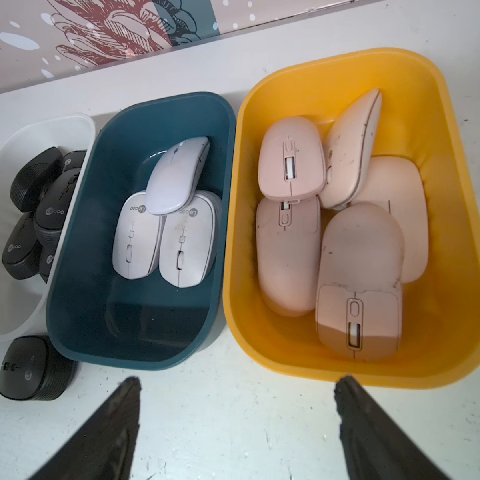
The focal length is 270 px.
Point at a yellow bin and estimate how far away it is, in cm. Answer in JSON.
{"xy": [450, 301], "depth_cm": 18.6}
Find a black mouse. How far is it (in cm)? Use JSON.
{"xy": [55, 202], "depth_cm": 29.3}
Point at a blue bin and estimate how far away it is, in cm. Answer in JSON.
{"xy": [117, 322], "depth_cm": 28.6}
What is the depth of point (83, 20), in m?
0.45
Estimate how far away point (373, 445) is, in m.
0.07
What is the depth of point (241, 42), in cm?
38.5
